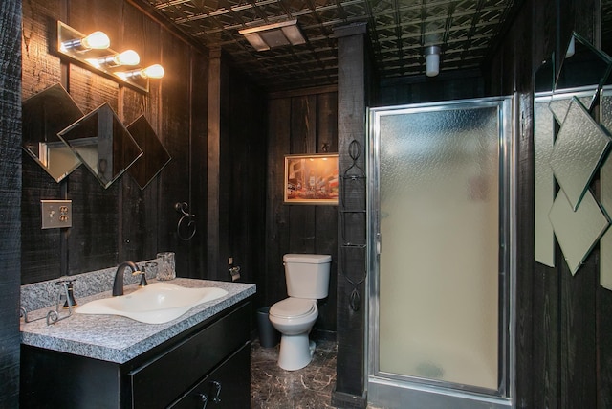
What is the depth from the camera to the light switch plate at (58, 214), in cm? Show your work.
Edges: (41, 214), (72, 214)
Real span across the line of sight ≈ 13.1 cm
Span in pixels = 72 - 41 = 31 px
Focal length ≈ 300 px
Depth = focal length × real span / span in pixels = 300 × 13.1 / 31 = 126.8 cm
